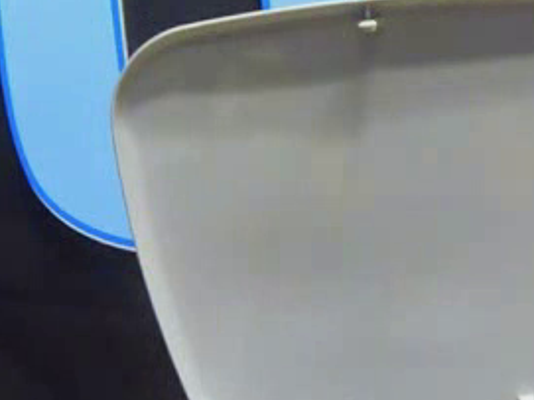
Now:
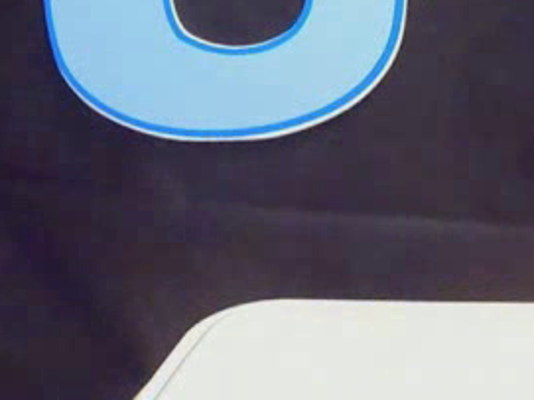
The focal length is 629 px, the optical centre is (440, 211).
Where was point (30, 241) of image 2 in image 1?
[30, 356]
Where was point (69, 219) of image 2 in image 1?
[66, 334]
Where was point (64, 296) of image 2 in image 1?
out of view
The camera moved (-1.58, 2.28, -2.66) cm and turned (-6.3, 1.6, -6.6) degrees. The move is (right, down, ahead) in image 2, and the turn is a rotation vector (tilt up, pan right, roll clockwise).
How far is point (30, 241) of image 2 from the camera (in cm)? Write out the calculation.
Same point in image 1: (30, 356)
Lens distortion: too large to triangulate
Depth by eye: about 50.9 cm
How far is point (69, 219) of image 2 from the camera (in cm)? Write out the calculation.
Same point in image 1: (66, 334)
Lens distortion: too large to triangulate
Depth by eye: about 49.8 cm
